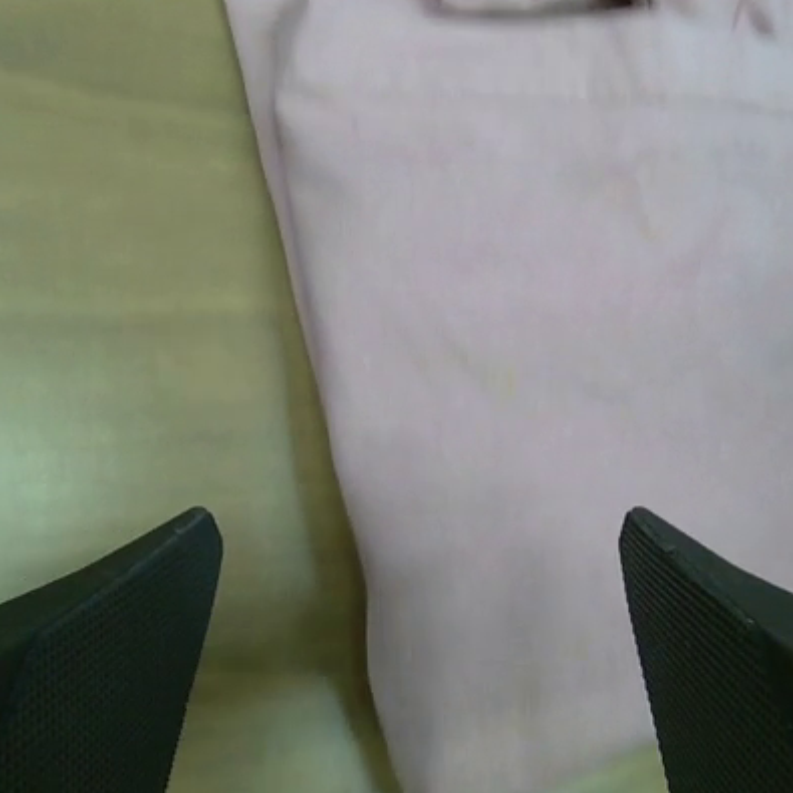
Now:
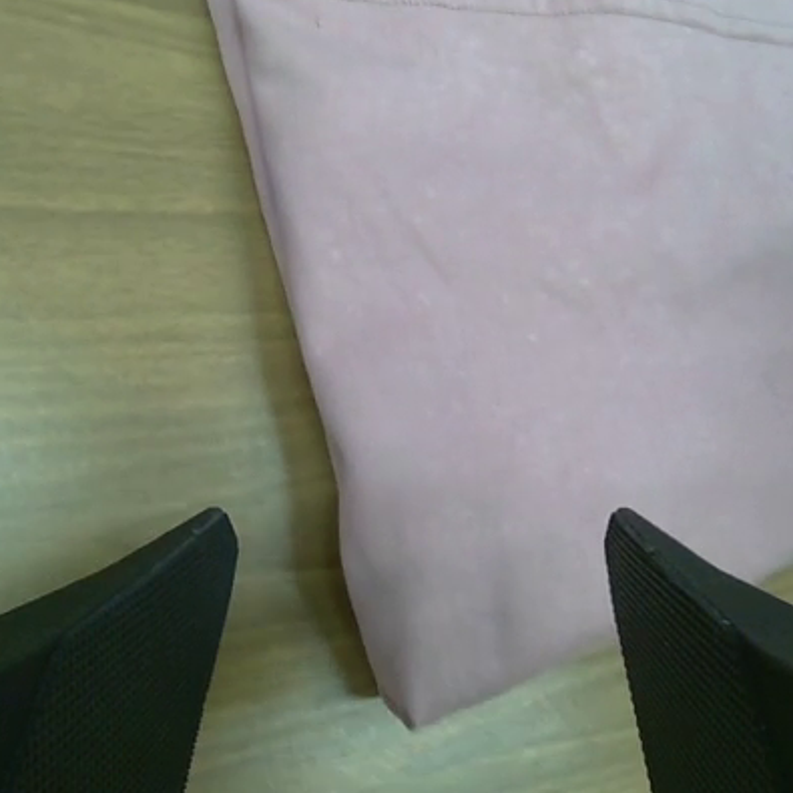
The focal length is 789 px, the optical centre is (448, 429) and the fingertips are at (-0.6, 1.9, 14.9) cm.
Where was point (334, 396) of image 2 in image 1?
[362, 502]
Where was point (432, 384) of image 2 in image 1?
[462, 486]
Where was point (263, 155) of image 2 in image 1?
[299, 258]
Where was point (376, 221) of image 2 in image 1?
[409, 322]
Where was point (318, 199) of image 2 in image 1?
[352, 303]
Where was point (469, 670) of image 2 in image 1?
[496, 766]
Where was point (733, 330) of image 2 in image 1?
[776, 416]
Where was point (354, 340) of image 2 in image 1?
[384, 446]
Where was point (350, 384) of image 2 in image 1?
[378, 489]
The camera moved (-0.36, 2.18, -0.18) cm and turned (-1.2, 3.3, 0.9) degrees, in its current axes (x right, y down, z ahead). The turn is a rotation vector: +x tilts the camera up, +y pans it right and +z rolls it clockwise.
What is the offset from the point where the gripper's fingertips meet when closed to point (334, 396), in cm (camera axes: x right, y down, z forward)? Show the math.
Match in image 1: (362, 502)
Lens distortion: small
Without the rotation = (362, 502) rotated by (1.2, -3.3, -0.9) degrees = (317, 488)
Parallax in y = 488 − 396 = 92 px
Pixels from centre = 488 − 429 = 59 px
Depth = (focal length × move down − pixels from centre × move ahead) / parallax = (789 × 2.18 − 59 × (-0.18)) / 92 = (1720.02 − (-10.62)) / 92 = 1730.64 / 92 = 18.8 cm
Right of the camera = (x − centre x) × depth / focal length = (334 − 448) × 18.8 / 789 = -2.7 cm
Down from the camera = (y − centre y) × depth / focal length = (396 − 429) × 18.8 / 789 = -0.8 cm
Offset = (right, down, depth) − fingertips = (-2.7, -0.8, 18.8) − (-0.6, 1.9, 14.9) = (-2.1, -2.7, 3.9) cm
Is that point where the fingertips would close? no
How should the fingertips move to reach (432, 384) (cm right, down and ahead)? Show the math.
Match in image 1: (462, 486)
Lens distortion: small
Without the rotation = (462, 486) rotated by (1.2, -3.3, -0.9) degrees = (417, 470)
Parallax in y = 470 − 384 = 86 px
Pixels from centre = 470 − 429 = 41 px
Depth = (focal length × move down − pixels from centre × move ahead) / parallax = (789 × 2.18 − 41 × (-0.18)) / 86 = (1720.02 − (-7.38)) / 86 = 1727.4 / 86 = 20.1 cm
Right of the camera = (x − centre x) × depth / focal length = (432 − 448) × 20.1 / 789 = -0.4 cm
Down from the camera = (y − centre y) × depth / focal length = (384 − 429) × 20.1 / 789 = -1.1 cm
Offset = (right, down, depth) − fingertips = (-0.4, -1.1, 20.1) − (-0.6, 1.9, 14.9) = (0.2, -3.0, 5.2) cm
Is that point where the fingertips would close? no
